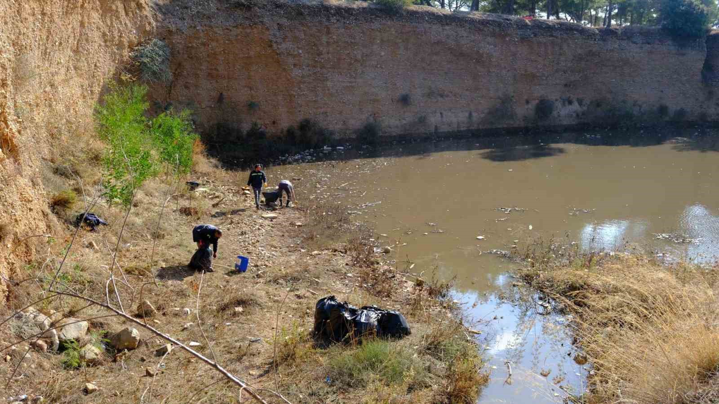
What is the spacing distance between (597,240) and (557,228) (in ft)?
3.31

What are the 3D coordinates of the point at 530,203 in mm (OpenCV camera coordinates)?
(4408, 41, 13445)

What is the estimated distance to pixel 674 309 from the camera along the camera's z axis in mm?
6121

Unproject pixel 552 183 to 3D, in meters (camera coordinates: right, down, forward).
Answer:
(5.83, -0.56, 15.72)

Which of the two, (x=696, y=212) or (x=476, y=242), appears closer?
(x=476, y=242)

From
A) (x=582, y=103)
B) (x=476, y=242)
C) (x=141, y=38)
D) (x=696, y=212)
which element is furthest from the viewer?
(x=582, y=103)

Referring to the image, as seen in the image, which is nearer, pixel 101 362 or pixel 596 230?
pixel 101 362

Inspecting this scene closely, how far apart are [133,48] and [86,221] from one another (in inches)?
407

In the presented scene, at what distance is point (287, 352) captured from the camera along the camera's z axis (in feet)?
19.1

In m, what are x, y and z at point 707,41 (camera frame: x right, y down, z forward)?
(19.34, -8.93, 28.98)

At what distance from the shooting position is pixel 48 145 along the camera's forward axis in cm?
947

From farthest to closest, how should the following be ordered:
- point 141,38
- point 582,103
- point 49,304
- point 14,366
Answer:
1. point 582,103
2. point 141,38
3. point 49,304
4. point 14,366

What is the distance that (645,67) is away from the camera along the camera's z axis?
27.6 m

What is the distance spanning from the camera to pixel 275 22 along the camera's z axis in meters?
20.1

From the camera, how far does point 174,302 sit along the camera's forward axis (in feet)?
22.5

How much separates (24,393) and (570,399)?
541cm

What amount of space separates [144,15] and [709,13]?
2882 cm

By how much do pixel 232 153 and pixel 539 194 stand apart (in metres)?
10.2

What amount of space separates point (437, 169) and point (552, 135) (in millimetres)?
9426

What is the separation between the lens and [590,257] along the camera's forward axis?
29.2ft

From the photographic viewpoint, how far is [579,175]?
1672 cm

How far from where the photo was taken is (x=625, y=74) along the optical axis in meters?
27.4
